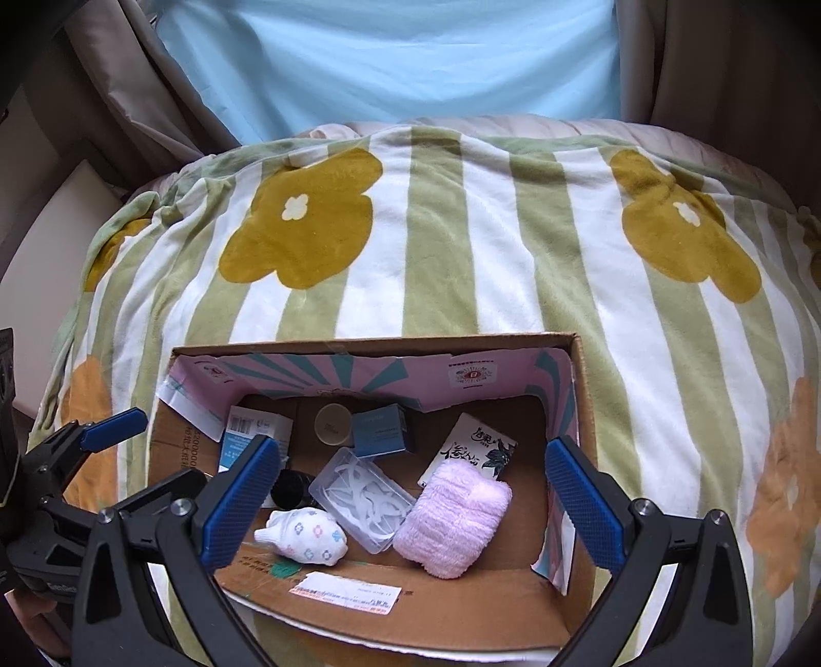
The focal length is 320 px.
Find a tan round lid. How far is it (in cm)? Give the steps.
Location: (331, 424)
Edge pixels: (330, 445), (334, 403)
Size in the image = √((334 − 330)² + (445 − 403)²) = 42 px
Actual size ≈ 3.1 cm
Depth = focal length × actual size / size in the image = 320 × 3.1 / 42 = 23.6 cm
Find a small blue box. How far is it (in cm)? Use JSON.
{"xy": [380, 429], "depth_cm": 20.1}
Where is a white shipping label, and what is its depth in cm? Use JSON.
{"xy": [344, 595], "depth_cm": 13.1}
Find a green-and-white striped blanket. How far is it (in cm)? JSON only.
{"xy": [436, 267], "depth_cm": 28.4}
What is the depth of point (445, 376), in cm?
17.7
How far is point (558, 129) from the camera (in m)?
0.378
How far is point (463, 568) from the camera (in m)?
0.146
